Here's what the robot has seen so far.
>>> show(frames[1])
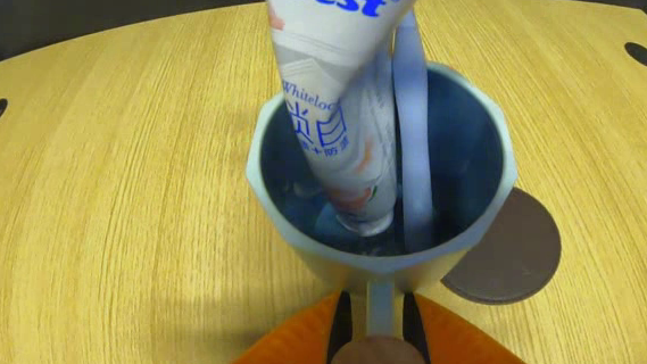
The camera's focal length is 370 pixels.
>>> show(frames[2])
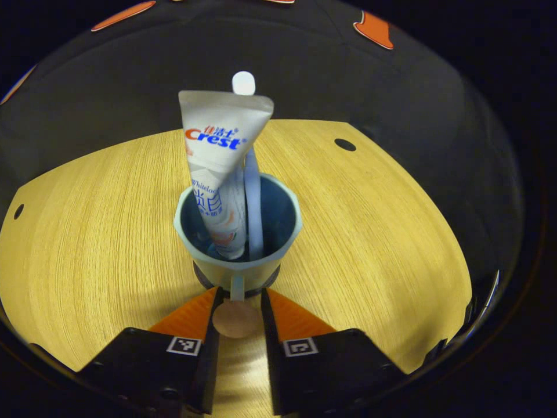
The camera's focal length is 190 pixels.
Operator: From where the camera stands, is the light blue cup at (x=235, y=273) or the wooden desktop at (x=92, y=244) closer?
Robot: the light blue cup
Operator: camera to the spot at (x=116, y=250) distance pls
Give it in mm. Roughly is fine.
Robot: 172 mm
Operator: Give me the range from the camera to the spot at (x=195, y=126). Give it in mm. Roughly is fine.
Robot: 69 mm
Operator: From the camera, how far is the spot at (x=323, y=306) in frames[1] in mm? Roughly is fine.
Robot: 133 mm
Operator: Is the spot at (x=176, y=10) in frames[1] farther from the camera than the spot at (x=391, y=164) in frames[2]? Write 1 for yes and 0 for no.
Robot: 0
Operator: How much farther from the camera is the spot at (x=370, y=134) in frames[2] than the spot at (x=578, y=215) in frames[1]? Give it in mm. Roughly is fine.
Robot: 415 mm
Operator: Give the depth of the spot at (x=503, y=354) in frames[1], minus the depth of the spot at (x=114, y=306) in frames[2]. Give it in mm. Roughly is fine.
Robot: -37 mm
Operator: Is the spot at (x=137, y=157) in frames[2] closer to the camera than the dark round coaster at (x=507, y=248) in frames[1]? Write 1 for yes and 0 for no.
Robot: 0
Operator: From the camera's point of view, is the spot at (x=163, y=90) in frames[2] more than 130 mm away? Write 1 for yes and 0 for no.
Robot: 1
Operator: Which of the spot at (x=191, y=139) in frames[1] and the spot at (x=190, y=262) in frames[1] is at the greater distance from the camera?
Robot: the spot at (x=191, y=139) in frames[1]
